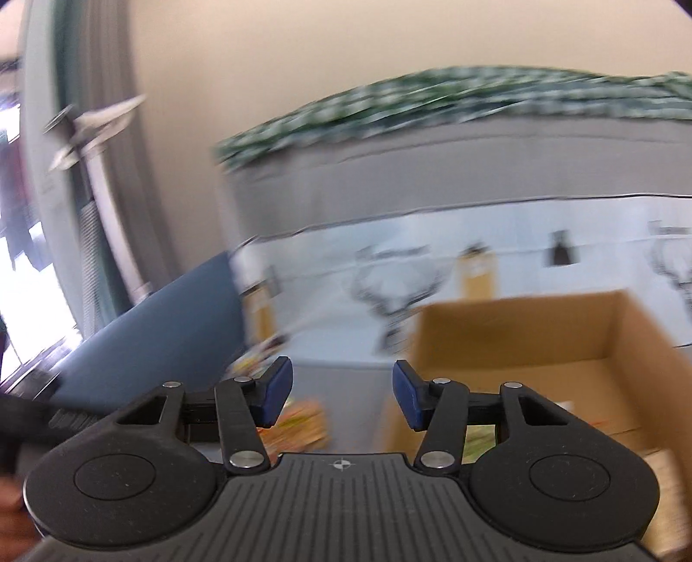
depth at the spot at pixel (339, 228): 0.620 m
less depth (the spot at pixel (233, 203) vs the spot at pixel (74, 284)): the spot at pixel (233, 203)
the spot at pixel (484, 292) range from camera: 0.541 m
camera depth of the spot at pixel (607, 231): 0.447 m
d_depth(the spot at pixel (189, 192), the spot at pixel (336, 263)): 0.272 m
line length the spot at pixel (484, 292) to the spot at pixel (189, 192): 0.872 m
